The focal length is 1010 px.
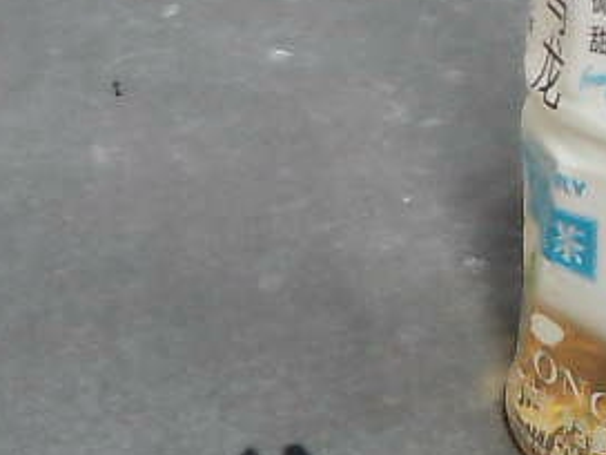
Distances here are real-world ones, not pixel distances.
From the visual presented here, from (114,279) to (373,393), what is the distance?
4.06 inches

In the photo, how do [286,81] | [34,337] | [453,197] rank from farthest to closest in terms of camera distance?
1. [286,81]
2. [453,197]
3. [34,337]

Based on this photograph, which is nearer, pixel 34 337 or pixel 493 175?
pixel 34 337

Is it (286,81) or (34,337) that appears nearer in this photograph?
(34,337)

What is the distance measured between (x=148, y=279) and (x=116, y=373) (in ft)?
0.148

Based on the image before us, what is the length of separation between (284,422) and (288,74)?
0.687 feet

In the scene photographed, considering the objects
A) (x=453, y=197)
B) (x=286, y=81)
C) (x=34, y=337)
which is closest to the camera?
(x=34, y=337)

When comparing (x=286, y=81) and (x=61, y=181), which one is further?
(x=286, y=81)

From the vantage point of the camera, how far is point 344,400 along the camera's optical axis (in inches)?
11.66

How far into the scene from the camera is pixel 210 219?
14.62 inches

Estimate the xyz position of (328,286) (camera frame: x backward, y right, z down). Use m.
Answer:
(-0.338, 0.009, 0.020)

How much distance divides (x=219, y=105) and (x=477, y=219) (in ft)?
0.444

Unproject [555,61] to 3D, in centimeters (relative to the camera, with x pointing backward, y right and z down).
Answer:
(-20.3, 5.0, -3.3)

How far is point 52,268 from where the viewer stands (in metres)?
0.354

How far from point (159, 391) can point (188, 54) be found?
0.223m

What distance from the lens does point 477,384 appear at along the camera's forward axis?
11.74 inches

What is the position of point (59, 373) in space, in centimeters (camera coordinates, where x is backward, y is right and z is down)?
(-31.1, -7.5, 4.5)

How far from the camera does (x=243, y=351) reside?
1.034ft

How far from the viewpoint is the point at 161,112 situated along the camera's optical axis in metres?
0.438

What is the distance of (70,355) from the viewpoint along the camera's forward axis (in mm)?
317

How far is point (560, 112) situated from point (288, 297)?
0.479 feet

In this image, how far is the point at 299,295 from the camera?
33.5 cm

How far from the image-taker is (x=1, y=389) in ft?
1.006
